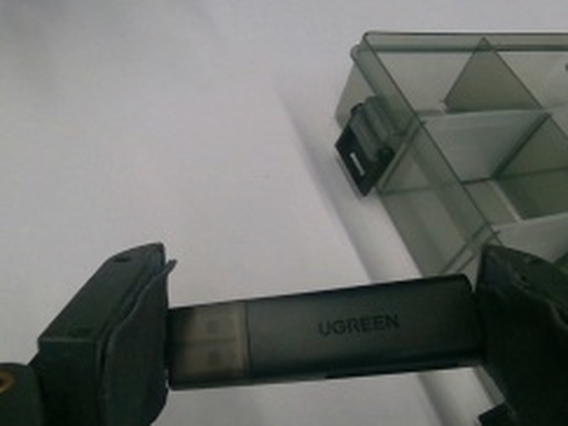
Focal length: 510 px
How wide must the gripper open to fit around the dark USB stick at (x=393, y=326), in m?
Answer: 0.014 metres
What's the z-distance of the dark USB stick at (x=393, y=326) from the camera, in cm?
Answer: 8.6 centimetres
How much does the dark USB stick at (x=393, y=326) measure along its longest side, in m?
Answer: 0.052 metres
